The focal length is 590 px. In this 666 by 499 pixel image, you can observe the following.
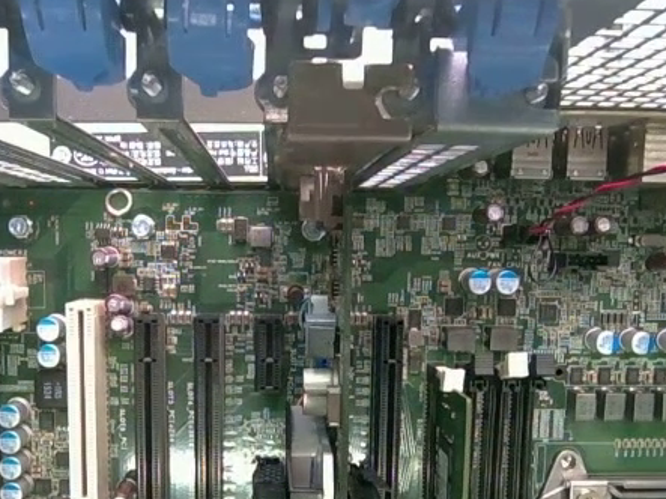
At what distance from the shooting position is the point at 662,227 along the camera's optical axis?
0.714ft

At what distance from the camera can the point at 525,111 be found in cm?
10.0

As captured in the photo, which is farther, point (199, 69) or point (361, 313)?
point (361, 313)

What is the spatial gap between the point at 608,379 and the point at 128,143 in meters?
0.181

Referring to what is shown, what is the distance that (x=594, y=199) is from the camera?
21.3 cm

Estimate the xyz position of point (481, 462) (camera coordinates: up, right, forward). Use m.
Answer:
(-0.076, 0.053, 0.210)

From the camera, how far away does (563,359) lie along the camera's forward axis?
8.44 inches

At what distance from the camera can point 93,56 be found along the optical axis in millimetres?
83

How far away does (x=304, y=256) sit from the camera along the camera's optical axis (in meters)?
0.205

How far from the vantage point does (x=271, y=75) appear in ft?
0.311

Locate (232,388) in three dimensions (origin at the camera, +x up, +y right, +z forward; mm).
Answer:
(-49, -35, 203)

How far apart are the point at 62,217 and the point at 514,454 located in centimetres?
17.9

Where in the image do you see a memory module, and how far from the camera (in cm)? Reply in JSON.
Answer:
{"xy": [450, 448], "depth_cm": 19.0}

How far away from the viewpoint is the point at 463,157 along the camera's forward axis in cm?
13.1

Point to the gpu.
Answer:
(316, 472)

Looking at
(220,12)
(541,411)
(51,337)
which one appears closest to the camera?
(220,12)

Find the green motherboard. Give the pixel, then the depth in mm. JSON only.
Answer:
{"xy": [647, 275], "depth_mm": 217}

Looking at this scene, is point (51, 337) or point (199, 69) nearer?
point (199, 69)

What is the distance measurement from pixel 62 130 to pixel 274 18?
1.73 inches
